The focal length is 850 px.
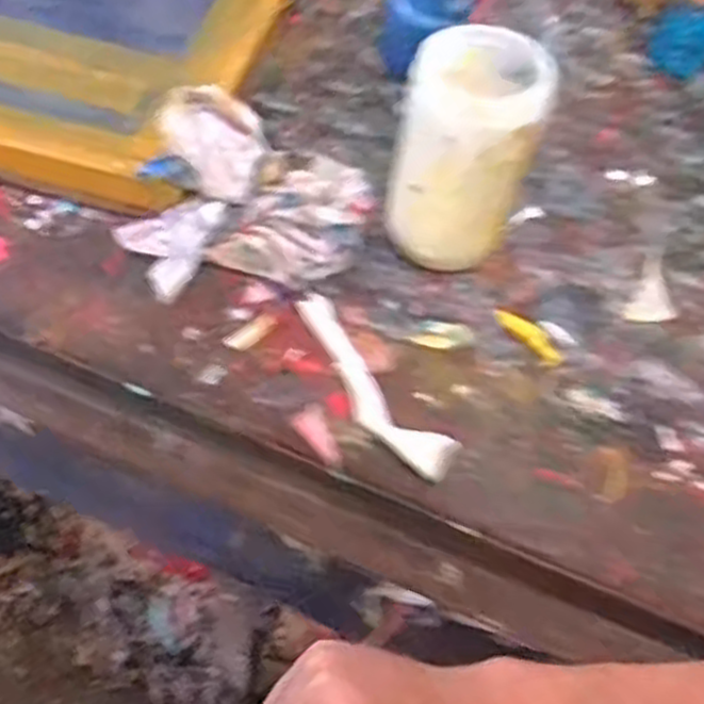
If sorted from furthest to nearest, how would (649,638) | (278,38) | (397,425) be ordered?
(278,38) → (397,425) → (649,638)

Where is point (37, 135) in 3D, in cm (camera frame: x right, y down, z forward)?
(-26.2, -17.7, 69.3)

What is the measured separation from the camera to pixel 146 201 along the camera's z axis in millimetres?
691

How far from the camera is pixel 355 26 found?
2.956 feet

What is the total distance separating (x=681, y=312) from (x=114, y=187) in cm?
47.2

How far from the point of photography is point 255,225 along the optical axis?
0.685 metres

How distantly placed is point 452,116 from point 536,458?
9.75 inches

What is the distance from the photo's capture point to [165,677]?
4.590ft

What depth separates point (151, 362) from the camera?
0.636 m

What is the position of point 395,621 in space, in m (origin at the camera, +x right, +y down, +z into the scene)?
(0.032, 0.216, 0.669)

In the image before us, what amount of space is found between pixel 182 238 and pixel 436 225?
0.647 ft

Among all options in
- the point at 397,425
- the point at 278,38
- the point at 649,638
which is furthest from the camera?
the point at 278,38

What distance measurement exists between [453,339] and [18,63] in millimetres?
450

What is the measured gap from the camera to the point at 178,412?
609 millimetres

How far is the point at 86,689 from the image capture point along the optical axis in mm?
1400

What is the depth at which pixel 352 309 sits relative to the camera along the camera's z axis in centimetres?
67.9

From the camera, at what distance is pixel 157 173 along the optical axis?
0.658 metres

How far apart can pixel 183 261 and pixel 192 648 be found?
908 mm

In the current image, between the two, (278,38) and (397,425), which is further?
(278,38)

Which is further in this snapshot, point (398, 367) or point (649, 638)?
point (398, 367)

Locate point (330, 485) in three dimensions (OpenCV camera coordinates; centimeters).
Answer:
(-1.7, 9.2, 57.5)

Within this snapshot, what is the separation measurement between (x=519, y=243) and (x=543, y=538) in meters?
0.267
